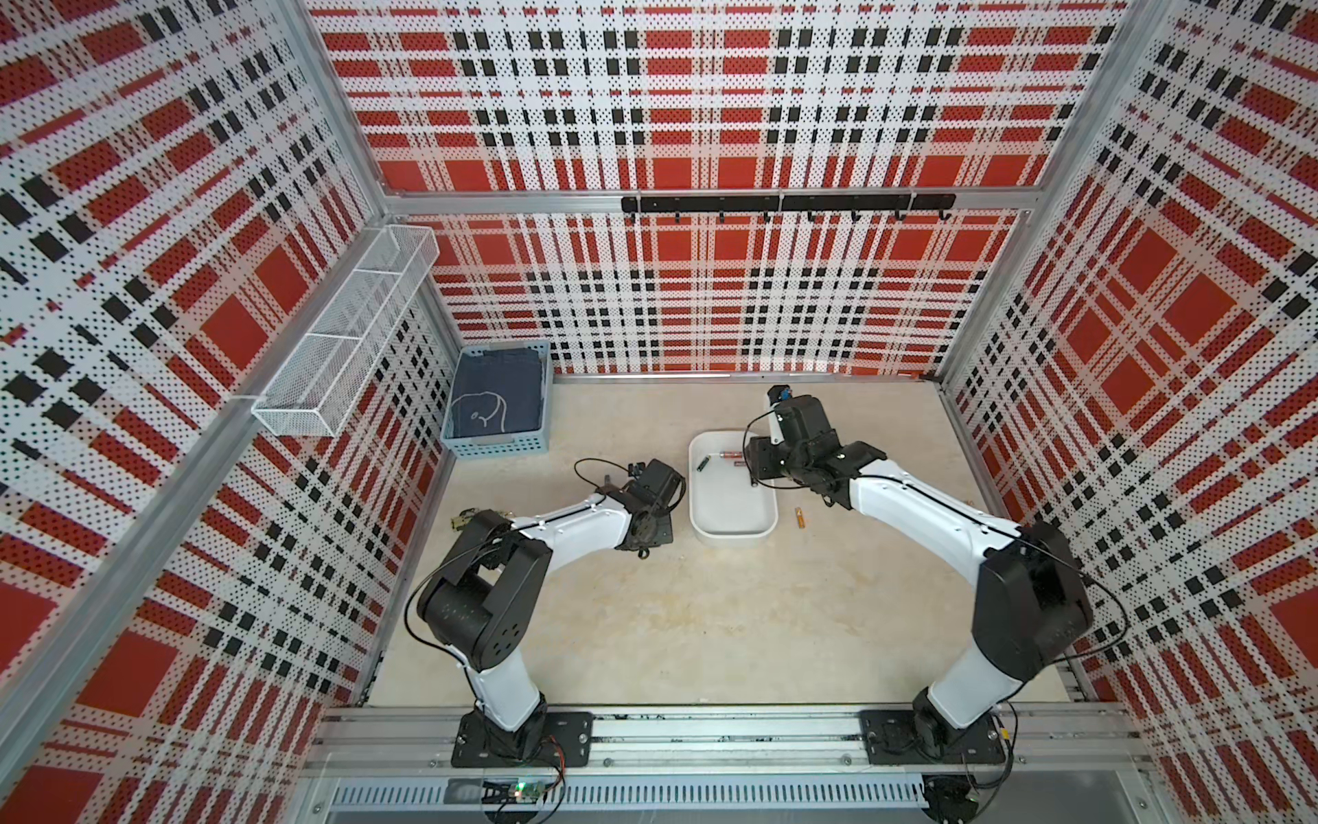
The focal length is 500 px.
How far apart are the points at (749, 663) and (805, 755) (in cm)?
14.5
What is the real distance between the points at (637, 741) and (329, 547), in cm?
56.5
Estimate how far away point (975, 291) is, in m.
1.096
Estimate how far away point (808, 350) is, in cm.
125.5
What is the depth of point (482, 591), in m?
0.498
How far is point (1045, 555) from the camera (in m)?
0.460
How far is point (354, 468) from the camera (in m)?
0.853
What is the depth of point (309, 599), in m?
0.747
